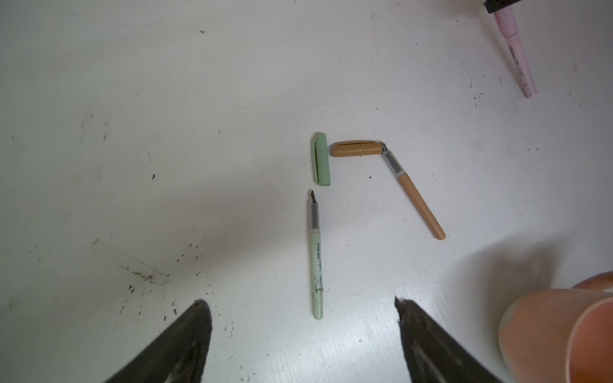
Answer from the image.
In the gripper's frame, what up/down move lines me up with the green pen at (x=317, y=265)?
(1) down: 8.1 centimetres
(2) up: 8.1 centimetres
(1)

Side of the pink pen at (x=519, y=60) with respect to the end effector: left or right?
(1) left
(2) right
(2)

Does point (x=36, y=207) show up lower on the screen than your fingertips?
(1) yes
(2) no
(2)

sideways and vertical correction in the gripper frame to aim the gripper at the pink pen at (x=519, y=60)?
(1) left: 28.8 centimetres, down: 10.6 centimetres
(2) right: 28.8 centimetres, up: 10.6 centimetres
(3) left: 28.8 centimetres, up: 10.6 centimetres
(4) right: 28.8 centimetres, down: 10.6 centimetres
(2)

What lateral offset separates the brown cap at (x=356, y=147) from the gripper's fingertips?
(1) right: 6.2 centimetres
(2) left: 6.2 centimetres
(1)

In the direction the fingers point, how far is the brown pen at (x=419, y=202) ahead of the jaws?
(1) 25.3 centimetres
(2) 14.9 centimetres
(2)

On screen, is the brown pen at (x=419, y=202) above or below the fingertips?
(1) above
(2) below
(1)

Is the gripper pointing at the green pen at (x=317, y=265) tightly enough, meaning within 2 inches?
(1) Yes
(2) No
(2)

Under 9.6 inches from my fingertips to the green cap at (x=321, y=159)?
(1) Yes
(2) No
(1)

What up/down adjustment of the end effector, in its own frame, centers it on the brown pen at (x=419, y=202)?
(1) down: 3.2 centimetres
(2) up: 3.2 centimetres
(1)

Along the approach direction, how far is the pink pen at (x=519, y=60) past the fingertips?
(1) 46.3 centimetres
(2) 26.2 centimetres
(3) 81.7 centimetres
(2)

